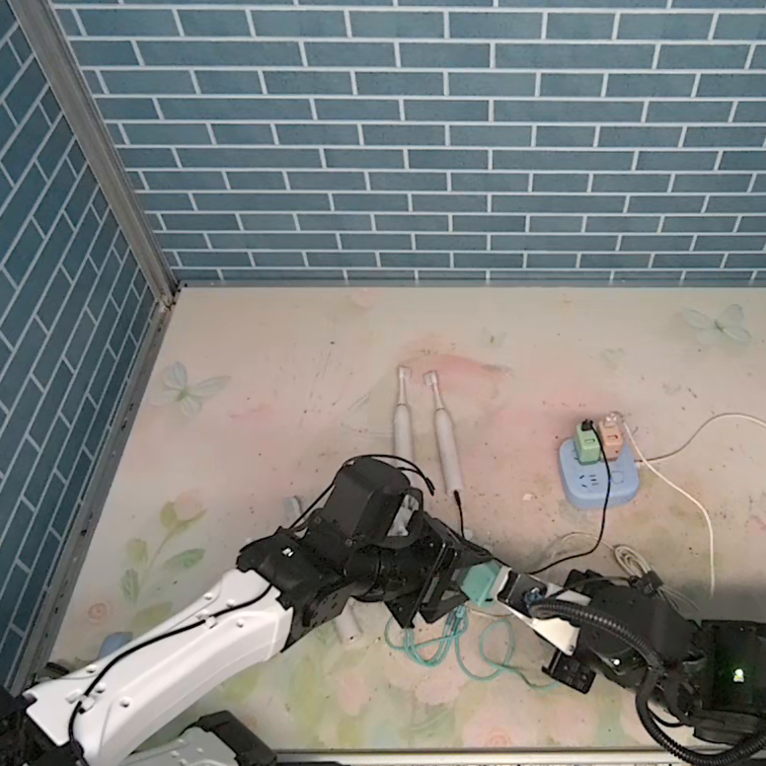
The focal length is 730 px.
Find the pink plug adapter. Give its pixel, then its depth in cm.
(612, 425), 96.1 cm
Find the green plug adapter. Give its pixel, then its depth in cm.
(587, 450), 94.9 cm
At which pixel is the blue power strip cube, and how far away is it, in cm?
(584, 484), 96.6 cm
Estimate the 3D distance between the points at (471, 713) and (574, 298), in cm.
66.5
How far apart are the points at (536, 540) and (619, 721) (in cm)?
23.2
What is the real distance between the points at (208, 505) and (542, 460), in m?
0.457
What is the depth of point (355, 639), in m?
0.856
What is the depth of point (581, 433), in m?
0.963
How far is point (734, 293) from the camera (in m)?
1.254
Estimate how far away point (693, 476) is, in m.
1.008
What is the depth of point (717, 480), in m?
1.005
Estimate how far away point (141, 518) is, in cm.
96.4
